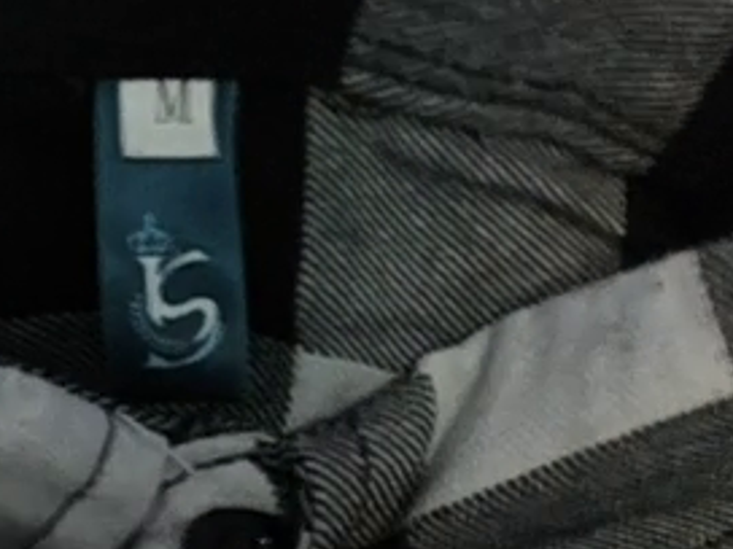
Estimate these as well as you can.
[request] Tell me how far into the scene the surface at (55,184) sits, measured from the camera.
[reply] 9.4 cm or so.
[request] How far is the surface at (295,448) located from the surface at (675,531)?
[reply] Around 3.9 cm, point to point.
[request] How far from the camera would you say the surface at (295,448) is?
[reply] Close to 9.0 cm.
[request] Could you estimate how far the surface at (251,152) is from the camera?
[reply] Close to 9.8 cm.
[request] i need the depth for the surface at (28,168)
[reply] About 9.3 cm.
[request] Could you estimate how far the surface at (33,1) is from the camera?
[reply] It's 8.6 cm away.
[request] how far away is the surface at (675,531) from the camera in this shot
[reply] Its depth is about 8.9 cm.
